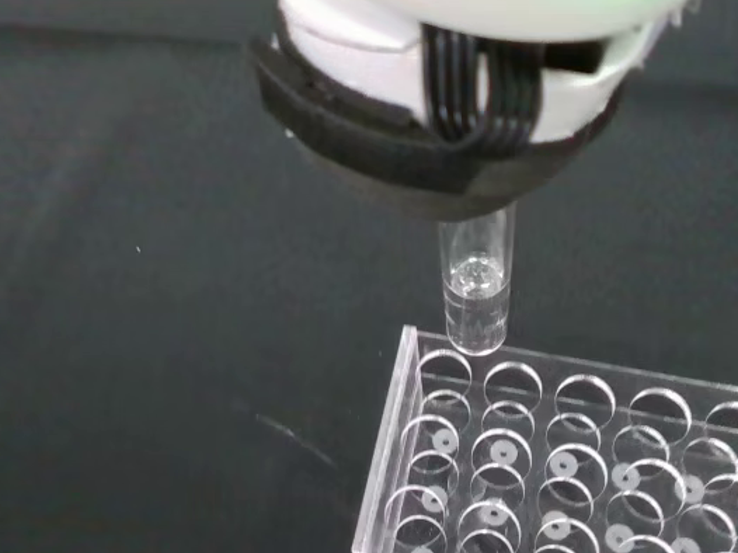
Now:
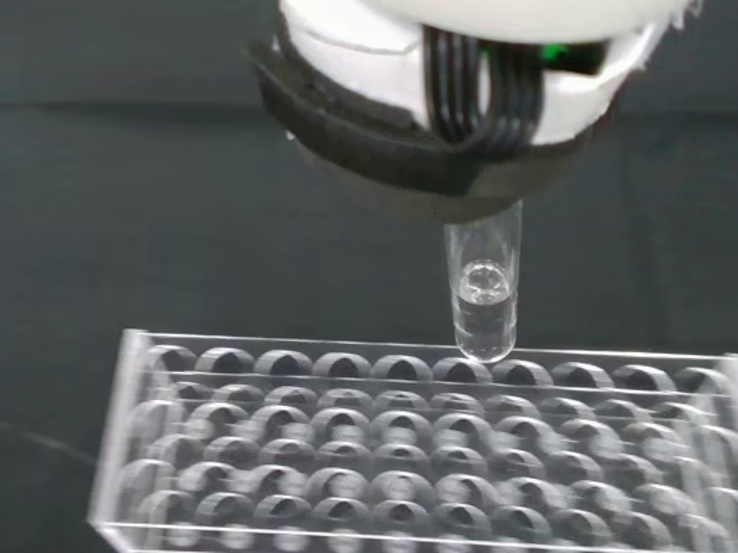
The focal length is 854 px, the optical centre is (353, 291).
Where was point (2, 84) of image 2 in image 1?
[258, 27]
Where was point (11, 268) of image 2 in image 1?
[255, 230]
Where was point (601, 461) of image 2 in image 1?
out of view
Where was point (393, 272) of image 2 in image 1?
[691, 289]
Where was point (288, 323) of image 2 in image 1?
[557, 333]
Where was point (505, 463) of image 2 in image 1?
out of view
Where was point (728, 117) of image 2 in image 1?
out of view
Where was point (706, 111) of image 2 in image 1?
out of view
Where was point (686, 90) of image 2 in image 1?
out of view
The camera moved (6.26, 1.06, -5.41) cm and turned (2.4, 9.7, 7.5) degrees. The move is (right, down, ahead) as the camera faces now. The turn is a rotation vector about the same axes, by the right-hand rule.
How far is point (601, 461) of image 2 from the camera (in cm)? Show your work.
Match in image 1: out of view, so can't triangulate
Depth by eye ≈ 40.2 cm
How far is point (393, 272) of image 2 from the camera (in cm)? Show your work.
Match in image 1: (691, 289)
Lens distortion: small
Without the rotation = (691, 289) rotated by (-2.4, -9.7, -7.5) degrees = (532, 291)
Disparity in x = 532 − 393 = 139 px
Pixels from centre = 532 − 353 = 179 px
Depth = (focal length × move right − pixels from centre × move ahead) / disparity = (854 × 6.26 − 179 × (-5.41)) / 139 = (5346.04 − (-968.39)) / 139 = 6314.43 / 139 = 45.4 cm
